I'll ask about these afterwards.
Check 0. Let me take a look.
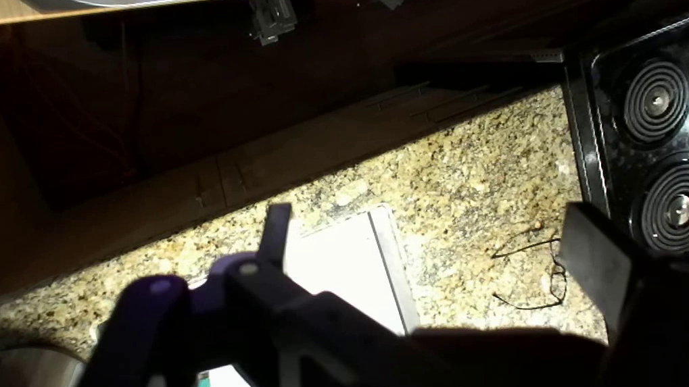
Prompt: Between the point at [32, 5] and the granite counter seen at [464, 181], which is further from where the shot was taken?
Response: The more distant is the granite counter seen at [464, 181].

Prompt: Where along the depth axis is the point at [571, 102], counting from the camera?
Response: It's roughly 863 millimeters from the lens.

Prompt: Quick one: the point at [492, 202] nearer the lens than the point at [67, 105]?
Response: yes

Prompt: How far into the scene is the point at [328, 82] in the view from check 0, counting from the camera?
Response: About 1534 millimeters.

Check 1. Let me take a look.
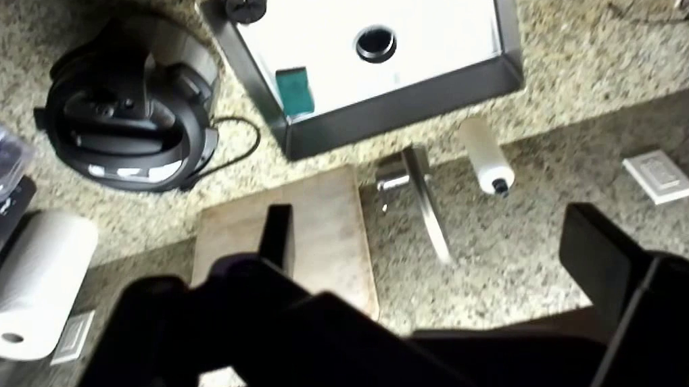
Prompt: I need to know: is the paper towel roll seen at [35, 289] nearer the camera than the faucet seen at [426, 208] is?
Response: no

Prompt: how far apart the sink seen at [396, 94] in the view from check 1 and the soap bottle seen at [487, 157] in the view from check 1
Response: approx 291 millimeters

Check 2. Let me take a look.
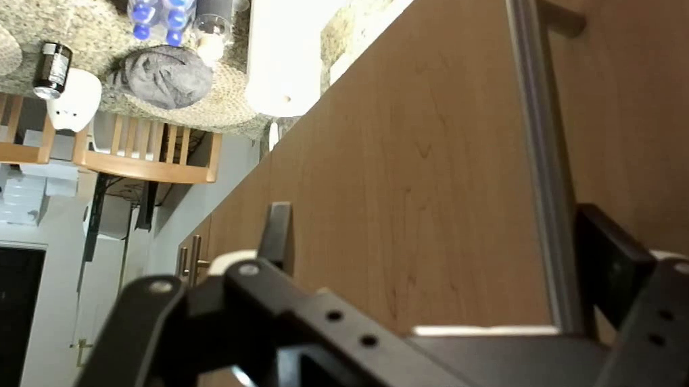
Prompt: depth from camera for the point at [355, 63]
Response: 370 millimeters from the camera.

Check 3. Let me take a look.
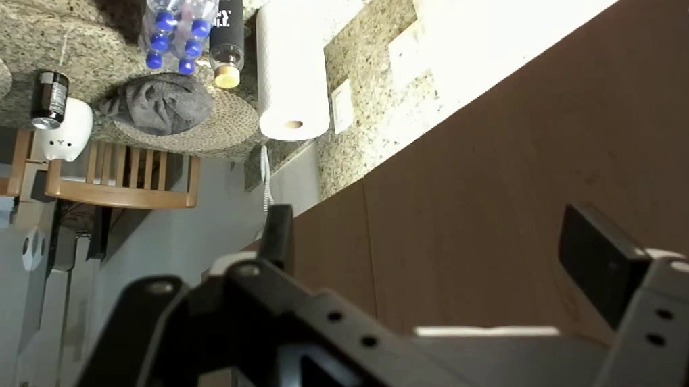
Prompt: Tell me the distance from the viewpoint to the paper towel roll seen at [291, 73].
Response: That's 1067 millimeters.

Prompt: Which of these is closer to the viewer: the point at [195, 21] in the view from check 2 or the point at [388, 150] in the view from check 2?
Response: I'd say the point at [388, 150] in the view from check 2.

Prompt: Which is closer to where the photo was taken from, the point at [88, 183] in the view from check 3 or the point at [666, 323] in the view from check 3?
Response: The closer one is the point at [666, 323] in the view from check 3.

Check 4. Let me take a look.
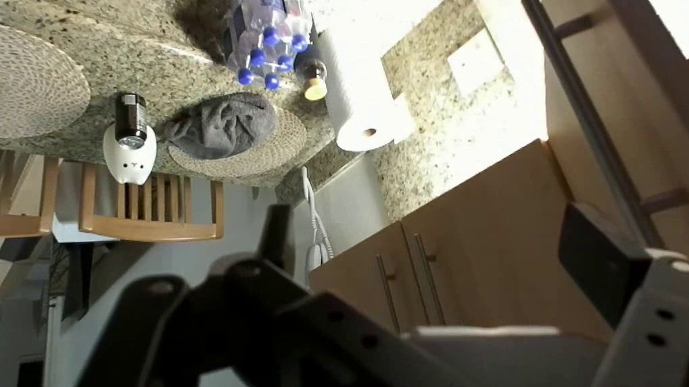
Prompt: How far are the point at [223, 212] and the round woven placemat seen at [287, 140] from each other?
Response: Around 509 millimeters.

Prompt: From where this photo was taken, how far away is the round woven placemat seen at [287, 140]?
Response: Roughly 1439 millimeters.

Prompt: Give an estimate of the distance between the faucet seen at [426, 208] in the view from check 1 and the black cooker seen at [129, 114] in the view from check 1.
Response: Close to 452 millimeters.

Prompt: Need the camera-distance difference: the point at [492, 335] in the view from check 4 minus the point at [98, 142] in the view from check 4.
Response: Close to -1154 millimeters.

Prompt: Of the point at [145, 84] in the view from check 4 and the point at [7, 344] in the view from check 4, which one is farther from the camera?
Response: The point at [7, 344] in the view from check 4 is further.

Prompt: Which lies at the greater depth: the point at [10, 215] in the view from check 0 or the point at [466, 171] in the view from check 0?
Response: the point at [10, 215] in the view from check 0

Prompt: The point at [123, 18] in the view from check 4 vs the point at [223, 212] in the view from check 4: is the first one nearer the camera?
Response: yes

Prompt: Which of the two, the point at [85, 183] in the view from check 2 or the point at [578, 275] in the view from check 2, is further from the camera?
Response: That's the point at [85, 183] in the view from check 2.

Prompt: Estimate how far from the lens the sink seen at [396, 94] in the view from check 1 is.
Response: Roughly 1155 millimeters from the viewpoint.

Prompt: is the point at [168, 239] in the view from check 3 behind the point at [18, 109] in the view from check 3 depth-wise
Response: yes

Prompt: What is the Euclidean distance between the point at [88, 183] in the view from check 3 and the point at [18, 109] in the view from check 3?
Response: I'd say 424 millimeters.

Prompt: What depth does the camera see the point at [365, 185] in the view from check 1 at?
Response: The depth is 1136 millimeters.

